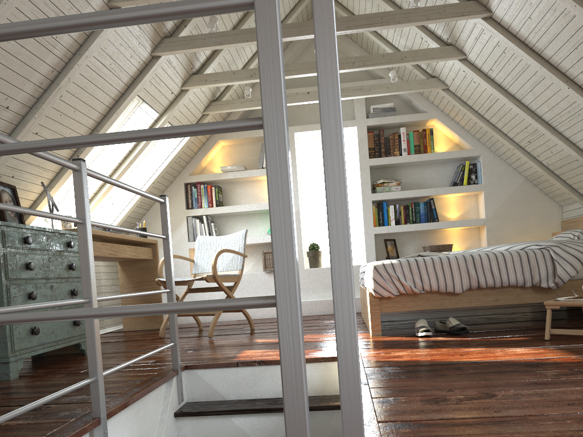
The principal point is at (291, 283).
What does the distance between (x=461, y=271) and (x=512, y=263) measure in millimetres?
287

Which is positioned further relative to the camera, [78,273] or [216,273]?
[216,273]

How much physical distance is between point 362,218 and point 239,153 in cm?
143

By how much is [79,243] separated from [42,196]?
2060 millimetres

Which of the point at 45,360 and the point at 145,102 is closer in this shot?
the point at 45,360

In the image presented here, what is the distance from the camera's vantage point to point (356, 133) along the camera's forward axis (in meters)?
4.87

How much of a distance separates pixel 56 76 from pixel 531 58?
274 centimetres

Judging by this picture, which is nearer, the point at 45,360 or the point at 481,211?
the point at 45,360

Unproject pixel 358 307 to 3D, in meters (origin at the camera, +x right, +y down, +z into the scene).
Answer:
(0.64, 0.23, 4.75)

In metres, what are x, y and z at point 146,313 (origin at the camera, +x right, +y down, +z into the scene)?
(-0.21, 0.04, 0.72)

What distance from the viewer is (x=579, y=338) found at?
7.93 ft

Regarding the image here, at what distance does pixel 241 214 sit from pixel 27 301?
9.24 feet

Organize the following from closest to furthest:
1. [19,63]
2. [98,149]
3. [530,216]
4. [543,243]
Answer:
[19,63] < [543,243] < [98,149] < [530,216]

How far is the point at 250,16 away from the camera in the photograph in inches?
148

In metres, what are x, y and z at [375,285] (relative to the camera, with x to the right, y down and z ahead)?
(0.50, 0.01, 2.96)

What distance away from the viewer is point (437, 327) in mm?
2978

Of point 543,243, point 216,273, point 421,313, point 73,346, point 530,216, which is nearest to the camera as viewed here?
point 543,243

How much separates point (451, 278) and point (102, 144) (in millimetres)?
2506

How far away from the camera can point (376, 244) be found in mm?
4996

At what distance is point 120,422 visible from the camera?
6.02 ft

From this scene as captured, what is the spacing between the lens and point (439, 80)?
165 inches

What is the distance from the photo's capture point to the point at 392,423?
132 centimetres

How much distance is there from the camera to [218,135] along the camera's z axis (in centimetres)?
492
